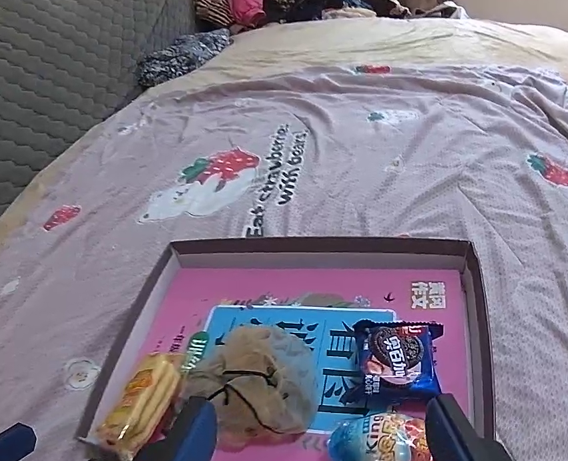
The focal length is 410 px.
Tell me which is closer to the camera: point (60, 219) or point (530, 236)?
point (530, 236)

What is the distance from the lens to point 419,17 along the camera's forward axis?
6.291 feet

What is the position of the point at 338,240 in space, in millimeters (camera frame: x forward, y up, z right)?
(375, -9, 50)

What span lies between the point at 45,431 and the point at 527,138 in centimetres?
66.2

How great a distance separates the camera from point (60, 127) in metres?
0.919

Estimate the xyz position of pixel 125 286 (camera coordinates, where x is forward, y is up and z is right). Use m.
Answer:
(0.425, -0.056, -0.175)

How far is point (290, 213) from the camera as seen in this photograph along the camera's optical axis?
1.522 feet

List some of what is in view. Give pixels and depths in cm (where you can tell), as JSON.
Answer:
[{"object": "crinkly yellow snack pack", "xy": [141, 407], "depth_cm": 26.4}, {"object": "soft pinkish bedsheet", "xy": [395, 151], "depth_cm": 52.6}, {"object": "floppy beige mesh pouch", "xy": [261, 384]}, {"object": "shiny blue cookie packet", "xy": [398, 361], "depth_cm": 26.5}, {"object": "shallow cardboard tray", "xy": [482, 311], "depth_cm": 28.3}]

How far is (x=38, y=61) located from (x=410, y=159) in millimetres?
930

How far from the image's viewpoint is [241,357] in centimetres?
27.0

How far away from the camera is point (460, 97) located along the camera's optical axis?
0.628 m

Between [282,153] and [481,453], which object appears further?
[282,153]

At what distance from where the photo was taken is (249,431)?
25.3cm

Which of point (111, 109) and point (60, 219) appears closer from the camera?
point (60, 219)

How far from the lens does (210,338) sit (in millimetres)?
350

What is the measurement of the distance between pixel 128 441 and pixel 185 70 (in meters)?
1.151

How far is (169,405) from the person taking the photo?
0.295 m

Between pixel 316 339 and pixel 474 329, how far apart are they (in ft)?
0.422
